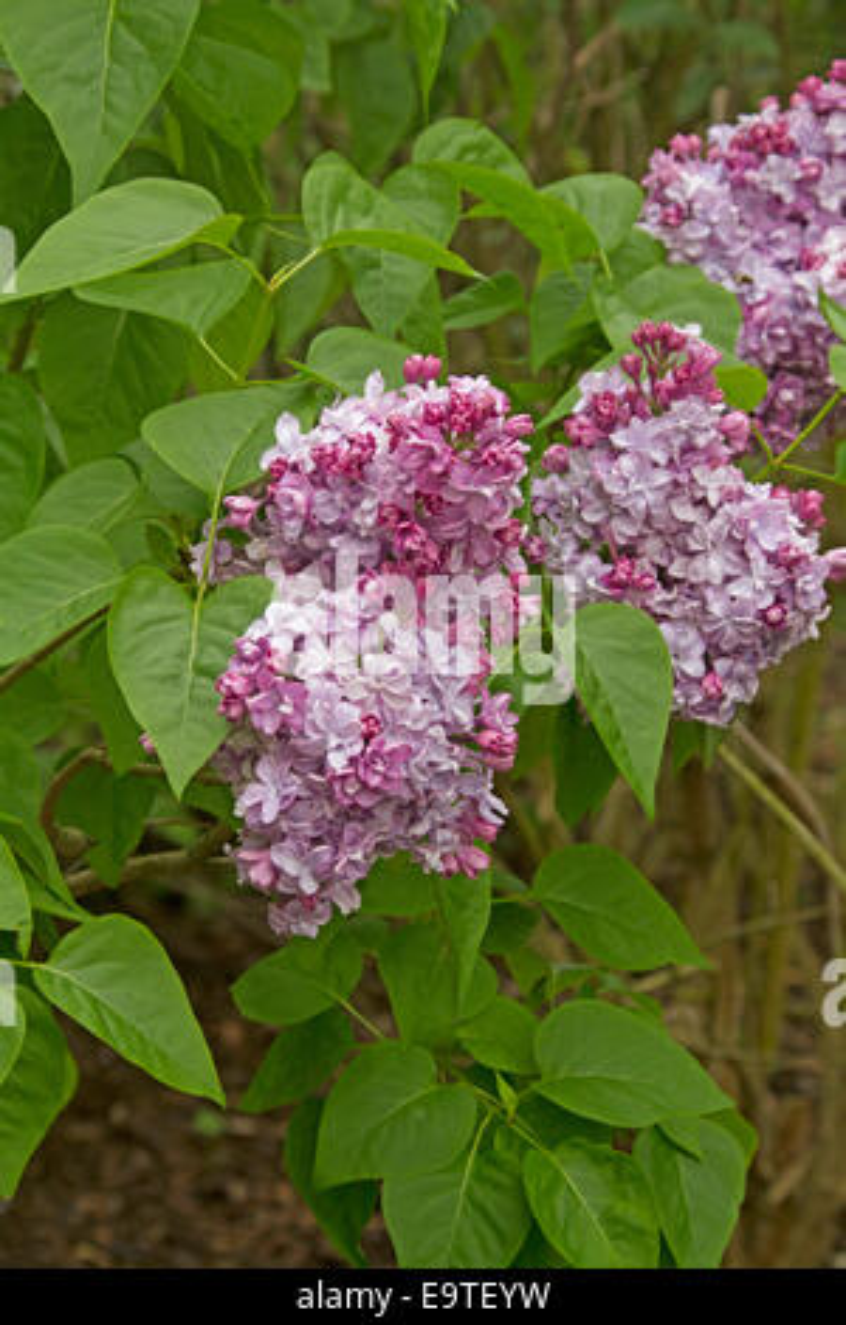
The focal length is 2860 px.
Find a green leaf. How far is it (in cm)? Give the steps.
Position in the image: (179, 661)
Endpoints: (176, 793), (181, 587)
Span in the image = sqrt((181 - 176)^2 + (793 - 587)^2) = 206 px
Physical span: about 7.0 cm
Distance = focal length * physical span / span in the image = 2860 * 7.0 / 206 = 97.2 cm
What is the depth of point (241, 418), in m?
1.04
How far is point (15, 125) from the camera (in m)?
1.22
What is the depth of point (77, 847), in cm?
127.3
